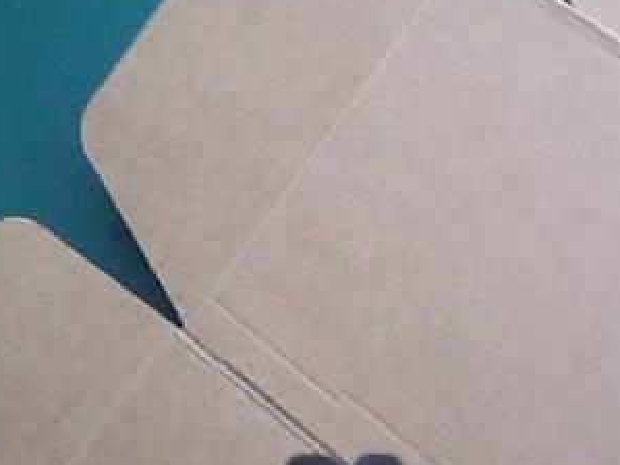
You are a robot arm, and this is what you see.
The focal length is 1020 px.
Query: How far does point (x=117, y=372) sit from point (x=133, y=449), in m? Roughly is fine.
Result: roughly 0.03 metres
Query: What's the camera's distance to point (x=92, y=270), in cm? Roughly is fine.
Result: Its depth is about 41 centimetres.
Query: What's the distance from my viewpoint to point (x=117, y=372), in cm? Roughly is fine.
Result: The depth is 40 centimetres.
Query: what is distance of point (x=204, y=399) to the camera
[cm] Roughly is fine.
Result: Around 39 centimetres.
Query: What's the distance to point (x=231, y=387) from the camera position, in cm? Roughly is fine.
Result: The camera is 39 centimetres from point (x=231, y=387).
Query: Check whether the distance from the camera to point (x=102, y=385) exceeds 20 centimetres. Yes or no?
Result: yes
